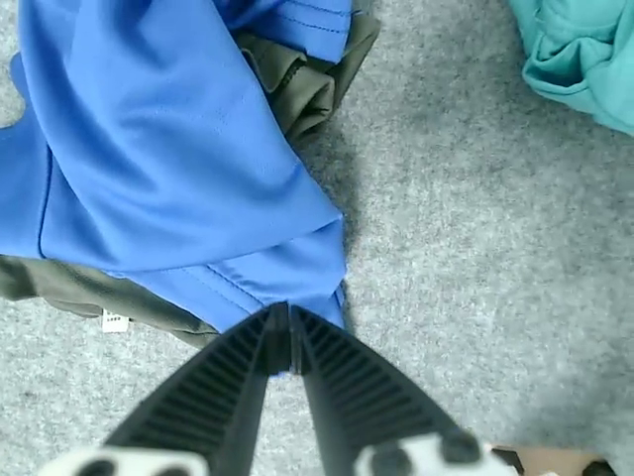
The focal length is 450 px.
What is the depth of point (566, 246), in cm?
22.5
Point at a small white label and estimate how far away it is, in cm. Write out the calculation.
Position in the image: (113, 322)
Edges: (102, 321), (129, 321)
Span in pixels = 129 - 102 = 27 px
True span: about 1.5 cm
Distance = focal length * true span / span in pixels = 450 * 1.5 / 27 = 25.0 cm
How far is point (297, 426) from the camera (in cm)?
26.8
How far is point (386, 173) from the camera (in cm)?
22.7
